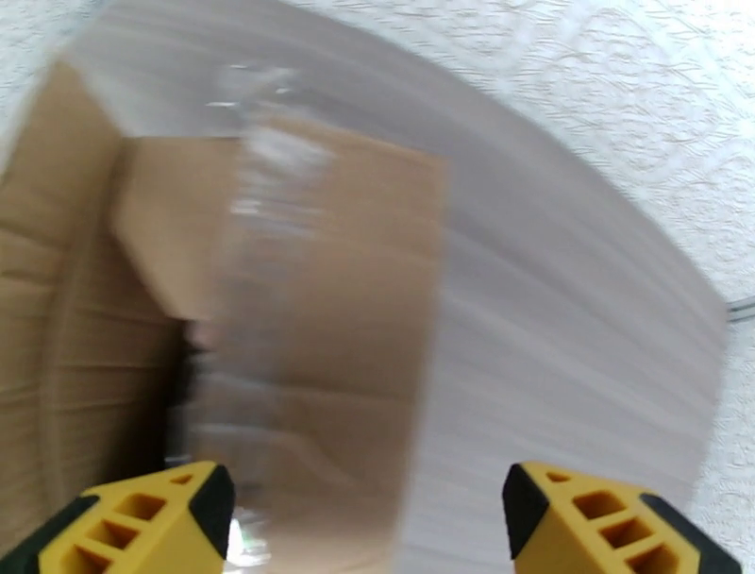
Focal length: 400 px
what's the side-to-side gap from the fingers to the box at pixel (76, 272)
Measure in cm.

10.7 cm to the left.

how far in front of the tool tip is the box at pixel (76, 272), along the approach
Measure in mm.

43 mm.

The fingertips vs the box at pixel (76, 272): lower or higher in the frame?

Lower.

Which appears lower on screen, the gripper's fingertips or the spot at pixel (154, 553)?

The spot at pixel (154, 553).

